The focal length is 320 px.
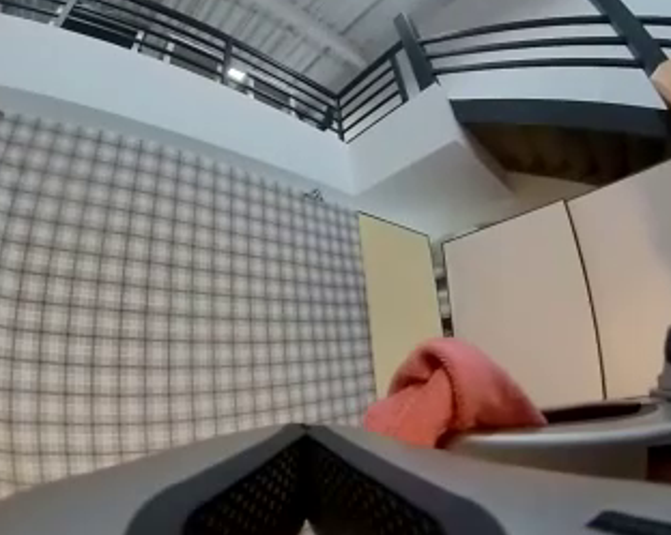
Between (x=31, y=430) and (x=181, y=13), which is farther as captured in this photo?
(x=181, y=13)

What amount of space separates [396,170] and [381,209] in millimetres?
457

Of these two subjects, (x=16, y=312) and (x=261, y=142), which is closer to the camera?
(x=16, y=312)

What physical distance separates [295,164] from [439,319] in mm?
1463

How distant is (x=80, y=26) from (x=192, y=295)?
7.219ft

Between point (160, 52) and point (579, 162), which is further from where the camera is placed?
point (579, 162)

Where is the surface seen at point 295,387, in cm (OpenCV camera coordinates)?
(-14.1, 44.8, 114.8)

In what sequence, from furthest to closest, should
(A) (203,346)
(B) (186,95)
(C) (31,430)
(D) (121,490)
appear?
(B) (186,95) → (A) (203,346) → (C) (31,430) → (D) (121,490)

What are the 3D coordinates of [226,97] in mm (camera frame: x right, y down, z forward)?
(-733, -1193, 2013)

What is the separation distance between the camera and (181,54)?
1.955m

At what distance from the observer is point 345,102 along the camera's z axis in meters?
3.244

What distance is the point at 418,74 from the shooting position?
2.559 m

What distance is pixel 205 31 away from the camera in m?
2.225

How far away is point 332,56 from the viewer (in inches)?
162.50

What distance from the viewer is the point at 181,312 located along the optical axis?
0.921 m

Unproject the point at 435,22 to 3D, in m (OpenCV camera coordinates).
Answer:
(1.373, -3.170, 3.592)

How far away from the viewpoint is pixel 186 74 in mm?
1822

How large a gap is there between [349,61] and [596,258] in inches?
163.14

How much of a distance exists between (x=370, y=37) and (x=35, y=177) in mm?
4569

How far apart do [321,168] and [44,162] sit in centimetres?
199.5

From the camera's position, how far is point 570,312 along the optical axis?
154.7 centimetres

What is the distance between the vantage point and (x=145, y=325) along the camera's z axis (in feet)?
2.730

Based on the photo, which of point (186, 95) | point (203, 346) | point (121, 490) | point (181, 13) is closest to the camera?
point (121, 490)
